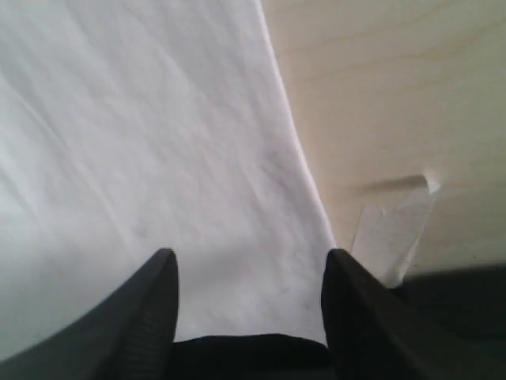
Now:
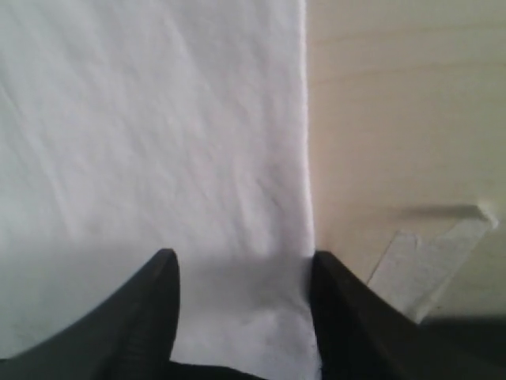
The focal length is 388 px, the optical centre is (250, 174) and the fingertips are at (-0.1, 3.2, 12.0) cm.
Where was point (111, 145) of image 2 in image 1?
[143, 160]
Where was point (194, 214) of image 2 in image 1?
[215, 206]
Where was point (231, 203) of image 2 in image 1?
[245, 190]
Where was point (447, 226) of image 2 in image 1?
[404, 195]
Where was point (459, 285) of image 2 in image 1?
[427, 245]
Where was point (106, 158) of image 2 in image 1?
[141, 171]
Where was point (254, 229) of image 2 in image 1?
[270, 209]
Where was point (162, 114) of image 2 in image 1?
[173, 127]
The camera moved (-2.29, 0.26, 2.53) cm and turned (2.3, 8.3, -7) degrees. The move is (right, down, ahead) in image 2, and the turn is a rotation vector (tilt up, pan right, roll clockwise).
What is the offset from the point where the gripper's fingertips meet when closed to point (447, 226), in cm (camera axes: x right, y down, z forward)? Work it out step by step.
Match in image 1: (404, 195)
Lens distortion: small
Without the rotation = (404, 195) rotated by (-2.3, -8.3, 7) degrees = (338, 224)
Disparity in x = 338 − 447 = -109 px
Pixels from centre = 338 − 250 = 88 px
Depth = (focal length × move right − pixels from centre × move ahead) / disparity = (388 × (-2.29) − 88 × 2.53) / (-109) = (-888.52 − 222.64) / (-109) = -1111.16 / (-109) = 10.2 cm
Right of the camera = (x − centre x) × depth / focal length = (447 − 250) × 10.2 / 388 = 5.2 cm
Down from the camera = (y − centre y) × depth / focal length = (226 − 174) × 10.2 / 388 = 1.4 cm
Offset = (right, down, depth) − fingertips = (5.2, 1.4, 10.2) − (-0.1, 3.2, 12.0) = (5.3, -1.8, -1.8) cm
Between the fingers? no
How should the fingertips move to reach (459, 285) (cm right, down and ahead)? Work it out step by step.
Match in image 1: (427, 245)
Lens distortion: small
Without the rotation = (427, 245) rotated by (-2.3, -8.3, 7) degrees = (354, 274)
Disparity in x = 354 − 459 = -105 px
Pixels from centre = 354 − 250 = 104 px
Depth = (focal length × move right − pixels from centre × move ahead) / disparity = (388 × (-2.29) − 104 × 2.53) / (-105) = (-888.52 − 263.12) / (-105) = -1151.64 / (-105) = 11.0 cm
Right of the camera = (x − centre x) × depth / focal length = (459 − 250) × 11.0 / 388 = 5.9 cm
Down from the camera = (y − centre y) × depth / focal length = (285 − 174) × 11.0 / 388 = 3.1 cm
Offset = (right, down, depth) − fingertips = (5.9, 3.1, 11.0) − (-0.1, 3.2, 12.0) = (6.0, -0.1, -1.0) cm
Between the fingers? no
